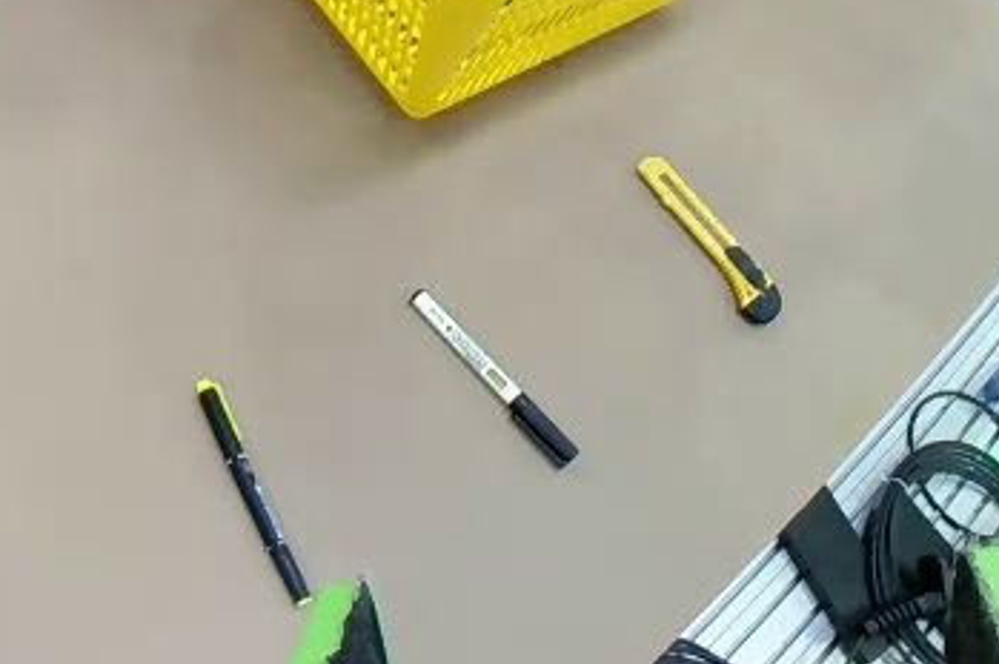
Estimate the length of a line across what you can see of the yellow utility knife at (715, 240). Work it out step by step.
Actual size ~ 14.1 cm
Opposite edges: (655, 158), (771, 318)
Size in the image = sqrt((771 - 655)**2 + (318 - 158)**2) = 198 px
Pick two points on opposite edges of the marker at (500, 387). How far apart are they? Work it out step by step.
Actual size ~ 13.6 cm
Opposite edges: (414, 295), (568, 460)
Size in the image = sqrt((568 - 414)**2 + (460 - 295)**2) = 226 px
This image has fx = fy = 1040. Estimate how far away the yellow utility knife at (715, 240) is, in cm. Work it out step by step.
Depth = focal length * actual size / size in the image = 1040 * 14.1 / 198 = 74.1 cm
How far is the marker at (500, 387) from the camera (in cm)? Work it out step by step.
Depth = focal length * actual size / size in the image = 1040 * 13.6 / 226 = 62.6 cm
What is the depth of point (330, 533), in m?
0.54
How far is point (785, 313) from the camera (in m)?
0.73
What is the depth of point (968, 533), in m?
0.89
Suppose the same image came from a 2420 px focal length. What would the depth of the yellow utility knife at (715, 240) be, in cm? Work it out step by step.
Depth = focal length * actual size / size in the image = 2420 * 14.1 / 198 = 172.3 cm
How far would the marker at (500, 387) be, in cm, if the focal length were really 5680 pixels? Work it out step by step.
Depth = focal length * actual size / size in the image = 5680 * 13.6 / 226 = 341.8 cm
